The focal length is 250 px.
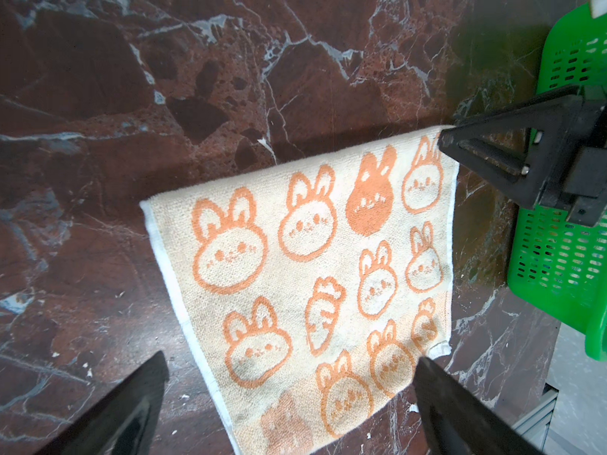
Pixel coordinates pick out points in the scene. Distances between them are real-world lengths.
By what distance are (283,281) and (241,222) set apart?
2.11 inches

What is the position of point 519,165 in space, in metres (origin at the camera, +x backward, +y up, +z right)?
(-0.226, 0.049, 0.181)

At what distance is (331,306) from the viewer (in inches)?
8.34

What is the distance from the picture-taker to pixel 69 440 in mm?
57

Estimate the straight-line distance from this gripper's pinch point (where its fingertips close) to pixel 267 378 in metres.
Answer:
0.117

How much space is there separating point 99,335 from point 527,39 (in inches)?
17.67

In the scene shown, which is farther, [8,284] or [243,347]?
[243,347]

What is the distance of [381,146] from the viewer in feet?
0.646

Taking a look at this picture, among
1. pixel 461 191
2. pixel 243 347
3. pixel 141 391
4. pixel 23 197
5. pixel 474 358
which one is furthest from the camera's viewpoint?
pixel 474 358

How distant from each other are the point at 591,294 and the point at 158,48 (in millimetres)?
421

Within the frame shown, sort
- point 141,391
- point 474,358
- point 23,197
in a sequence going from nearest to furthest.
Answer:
1. point 141,391
2. point 23,197
3. point 474,358

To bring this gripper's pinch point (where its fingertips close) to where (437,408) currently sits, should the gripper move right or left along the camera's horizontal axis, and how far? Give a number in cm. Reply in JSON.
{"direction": "right", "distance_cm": 4.8}

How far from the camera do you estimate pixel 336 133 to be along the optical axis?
19.0cm

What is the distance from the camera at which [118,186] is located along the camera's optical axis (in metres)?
0.131

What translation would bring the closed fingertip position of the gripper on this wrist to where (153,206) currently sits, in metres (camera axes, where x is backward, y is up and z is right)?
(-0.036, 0.061, -0.073)

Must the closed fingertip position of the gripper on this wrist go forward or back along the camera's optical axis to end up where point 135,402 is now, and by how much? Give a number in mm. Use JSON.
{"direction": "back", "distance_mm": 19}

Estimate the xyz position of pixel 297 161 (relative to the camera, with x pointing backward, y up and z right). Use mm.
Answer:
(-171, 41, -4)

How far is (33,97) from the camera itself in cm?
10.9

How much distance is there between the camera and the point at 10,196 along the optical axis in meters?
0.111

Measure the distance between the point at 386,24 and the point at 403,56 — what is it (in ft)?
0.087

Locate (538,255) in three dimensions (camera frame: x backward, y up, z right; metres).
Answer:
(-0.317, -0.030, 0.274)

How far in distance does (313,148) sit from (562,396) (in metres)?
0.783

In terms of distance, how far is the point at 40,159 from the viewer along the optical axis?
0.114 meters

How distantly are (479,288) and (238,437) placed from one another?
1.045 ft

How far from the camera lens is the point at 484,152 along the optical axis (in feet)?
0.780

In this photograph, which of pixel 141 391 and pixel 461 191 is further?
pixel 461 191

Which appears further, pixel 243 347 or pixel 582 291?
pixel 582 291
